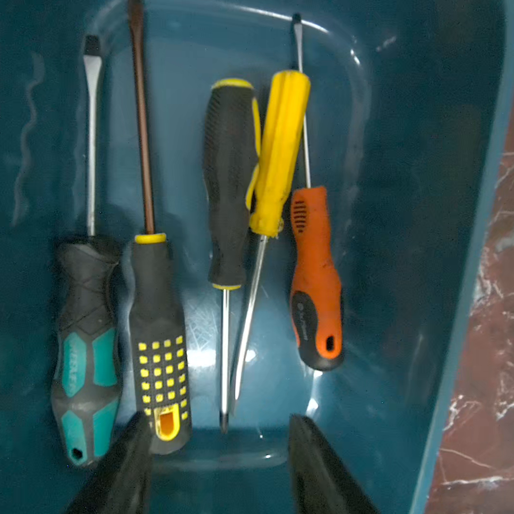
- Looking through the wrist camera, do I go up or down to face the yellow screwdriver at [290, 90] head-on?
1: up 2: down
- 1: up
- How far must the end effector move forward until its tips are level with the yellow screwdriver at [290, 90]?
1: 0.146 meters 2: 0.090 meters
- 2: 0.090 meters
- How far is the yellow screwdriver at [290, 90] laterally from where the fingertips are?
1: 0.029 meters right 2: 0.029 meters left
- 1: 0.029 meters right
